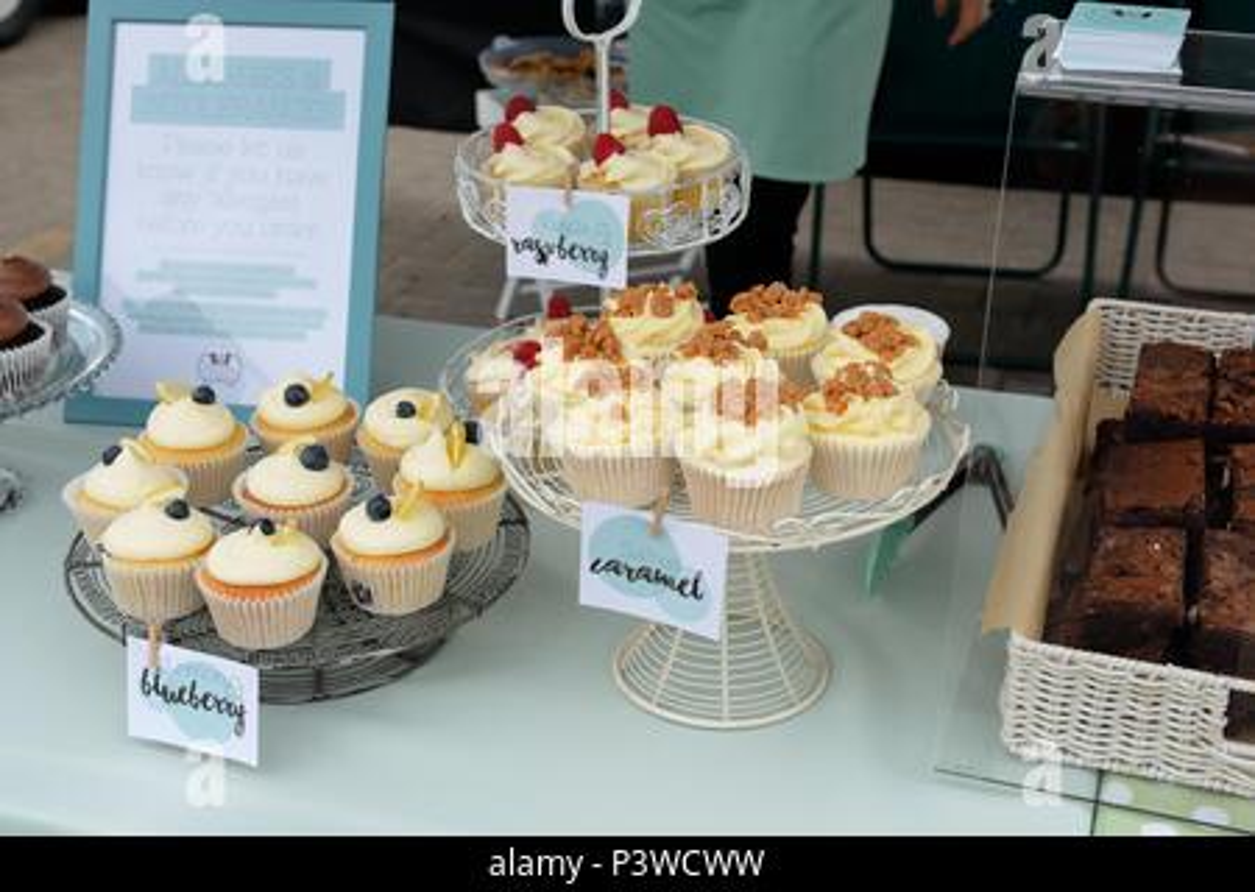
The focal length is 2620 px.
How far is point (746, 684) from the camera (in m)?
1.450
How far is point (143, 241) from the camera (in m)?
1.745
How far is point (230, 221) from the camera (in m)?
1.737
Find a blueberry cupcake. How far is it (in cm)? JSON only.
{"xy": [157, 558], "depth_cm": 141.4}
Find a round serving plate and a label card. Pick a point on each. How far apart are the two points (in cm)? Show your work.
Round serving plate: at (338, 617), depth ≈ 145.2 cm
Label card: at (653, 570), depth ≈ 136.8 cm
Gap across the image ≈ 17.6 cm
Depth gap = 145.2 - 136.8 = 8.4 cm
Straight-line distance = sqrt(gap across the image^2 + depth gap^2) = sqrt(17.6^2 + 8.4^2) = 19.5 cm
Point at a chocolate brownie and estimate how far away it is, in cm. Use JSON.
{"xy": [1128, 595], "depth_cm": 138.0}
